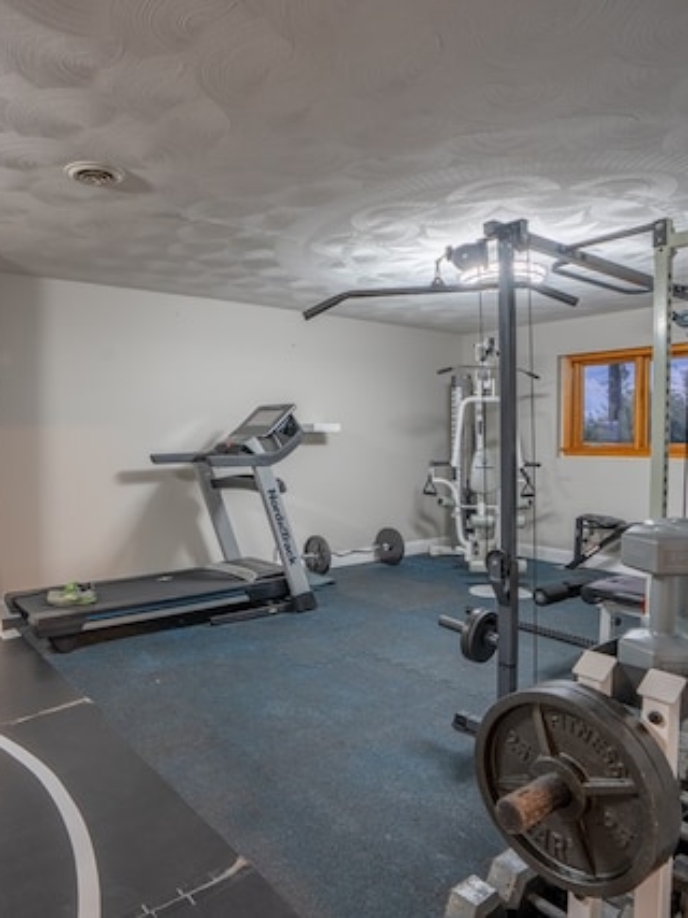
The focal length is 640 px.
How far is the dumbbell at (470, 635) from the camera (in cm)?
262.7
